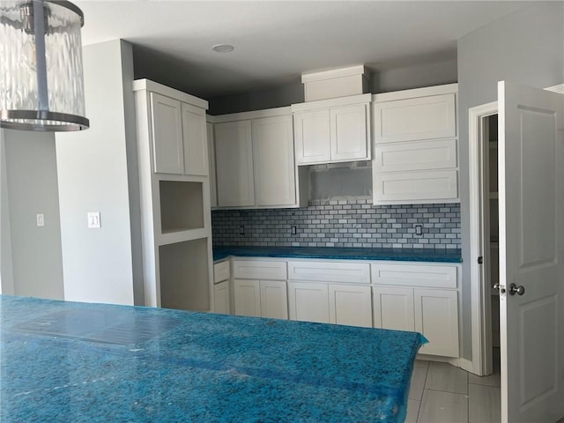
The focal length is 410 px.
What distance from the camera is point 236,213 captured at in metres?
4.72

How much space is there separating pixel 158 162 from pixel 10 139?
1.70 metres

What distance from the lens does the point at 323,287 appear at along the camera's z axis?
3.68 m

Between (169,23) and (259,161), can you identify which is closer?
(169,23)

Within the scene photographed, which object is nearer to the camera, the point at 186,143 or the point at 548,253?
the point at 548,253

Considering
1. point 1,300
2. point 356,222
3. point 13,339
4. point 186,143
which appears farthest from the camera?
point 356,222

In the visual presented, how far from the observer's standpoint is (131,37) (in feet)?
9.55

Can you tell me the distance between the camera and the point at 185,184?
385 cm

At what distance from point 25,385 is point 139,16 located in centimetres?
225

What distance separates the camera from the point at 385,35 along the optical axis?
306 cm

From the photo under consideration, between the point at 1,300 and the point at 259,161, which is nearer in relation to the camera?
the point at 1,300

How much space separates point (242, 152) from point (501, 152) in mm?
2626

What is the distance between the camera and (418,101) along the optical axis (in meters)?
3.52

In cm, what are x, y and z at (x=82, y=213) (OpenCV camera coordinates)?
(-152, 2, 309)

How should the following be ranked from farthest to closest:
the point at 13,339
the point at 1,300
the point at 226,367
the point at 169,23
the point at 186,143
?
the point at 186,143 > the point at 169,23 > the point at 1,300 > the point at 13,339 > the point at 226,367

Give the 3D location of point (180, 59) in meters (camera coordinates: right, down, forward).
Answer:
(-0.86, -1.28, 3.41)

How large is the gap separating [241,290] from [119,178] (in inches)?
65.4

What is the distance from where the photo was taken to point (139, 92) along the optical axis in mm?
2977

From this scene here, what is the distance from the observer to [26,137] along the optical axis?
12.5ft

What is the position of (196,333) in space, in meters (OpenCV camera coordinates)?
(-0.32, 0.46, 1.52)

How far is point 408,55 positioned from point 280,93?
1411 mm

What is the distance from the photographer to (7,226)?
364 centimetres

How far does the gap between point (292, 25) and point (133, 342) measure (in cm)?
230
